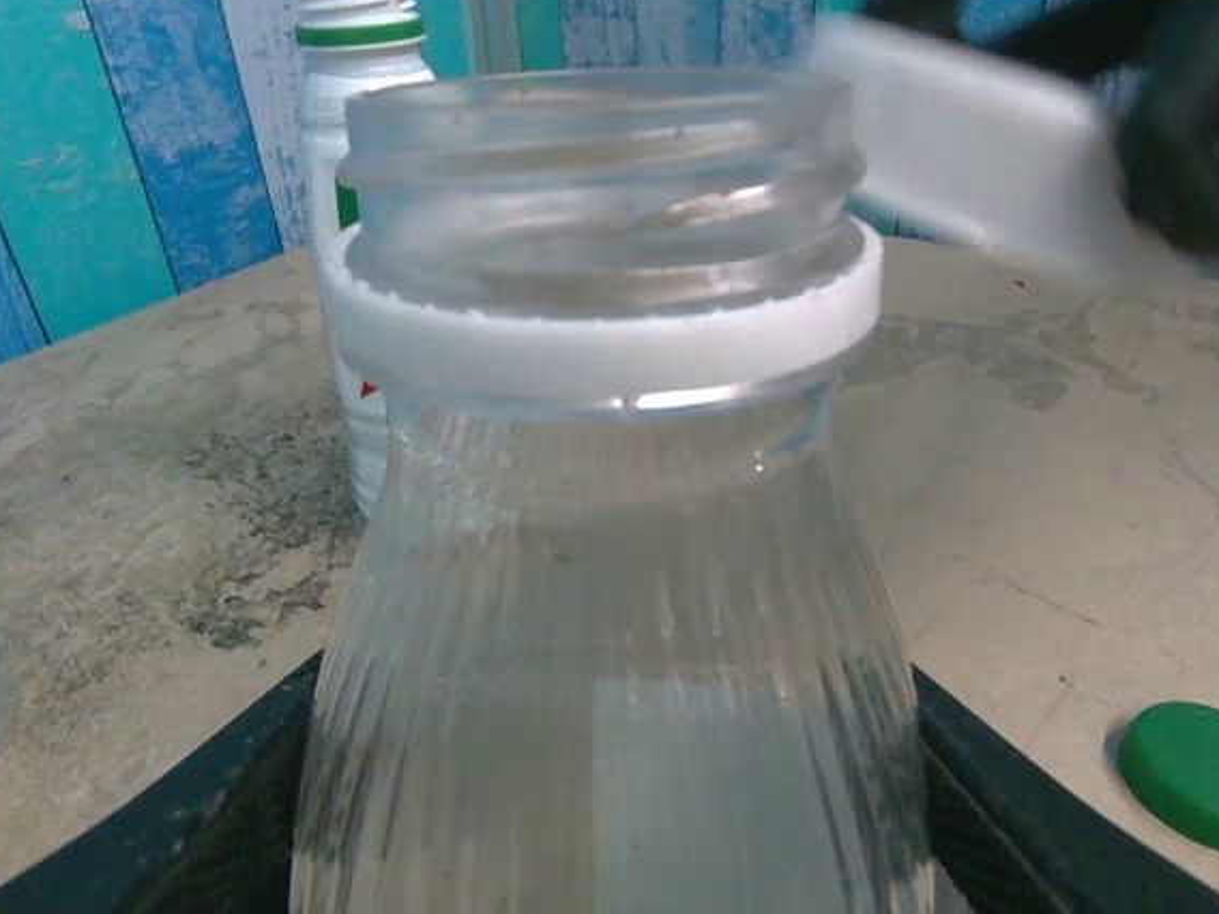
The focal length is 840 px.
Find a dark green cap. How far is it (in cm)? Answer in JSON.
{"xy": [1200, 764], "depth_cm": 21.9}
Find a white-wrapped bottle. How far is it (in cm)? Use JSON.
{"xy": [361, 28], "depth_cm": 25.0}
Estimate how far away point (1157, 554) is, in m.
0.307
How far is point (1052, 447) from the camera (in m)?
0.371
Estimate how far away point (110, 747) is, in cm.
25.3
